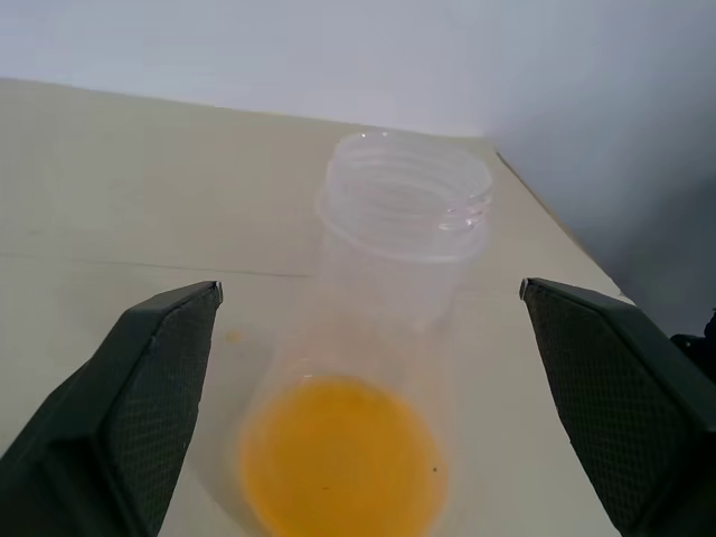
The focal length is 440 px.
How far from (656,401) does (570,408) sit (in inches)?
0.84

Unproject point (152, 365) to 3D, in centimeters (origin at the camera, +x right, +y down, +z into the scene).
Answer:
(-2.9, 1.4, 6.5)

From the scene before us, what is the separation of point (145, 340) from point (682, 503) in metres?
0.08

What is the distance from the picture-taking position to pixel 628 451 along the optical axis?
0.07 metres

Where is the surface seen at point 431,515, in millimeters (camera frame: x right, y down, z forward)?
(34, 107, 189)

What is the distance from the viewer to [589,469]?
0.244 feet

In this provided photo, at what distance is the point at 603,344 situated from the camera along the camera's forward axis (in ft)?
0.23

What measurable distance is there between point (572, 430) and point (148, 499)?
7.1 centimetres

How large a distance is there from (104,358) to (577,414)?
0.08 m

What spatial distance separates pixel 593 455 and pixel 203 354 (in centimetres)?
7.5

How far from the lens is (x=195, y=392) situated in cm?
8.5

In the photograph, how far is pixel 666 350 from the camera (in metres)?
0.06

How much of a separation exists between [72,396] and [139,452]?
0.01 metres

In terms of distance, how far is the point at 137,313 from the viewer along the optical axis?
7.3 cm

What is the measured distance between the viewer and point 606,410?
0.07m

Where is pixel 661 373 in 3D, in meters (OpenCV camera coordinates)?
(0.043, 0.015, 0.060)

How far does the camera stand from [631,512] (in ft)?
0.21

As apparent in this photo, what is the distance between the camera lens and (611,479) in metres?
0.07
